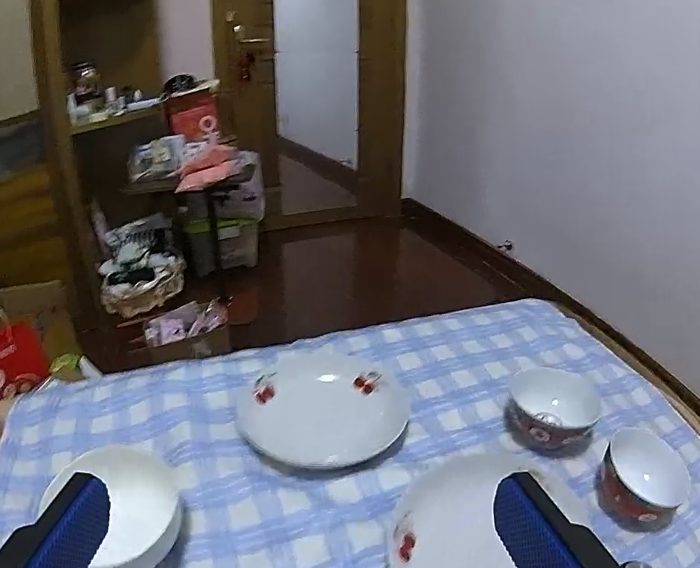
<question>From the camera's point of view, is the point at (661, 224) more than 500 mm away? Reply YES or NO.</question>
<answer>YES</answer>
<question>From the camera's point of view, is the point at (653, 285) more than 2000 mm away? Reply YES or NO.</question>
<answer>NO</answer>
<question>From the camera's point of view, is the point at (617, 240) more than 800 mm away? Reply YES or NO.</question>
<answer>YES</answer>
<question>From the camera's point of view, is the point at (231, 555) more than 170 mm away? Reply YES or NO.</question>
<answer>YES</answer>
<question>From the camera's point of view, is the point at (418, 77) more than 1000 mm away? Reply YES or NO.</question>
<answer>YES</answer>
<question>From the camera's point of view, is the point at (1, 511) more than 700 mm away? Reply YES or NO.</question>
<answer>NO</answer>
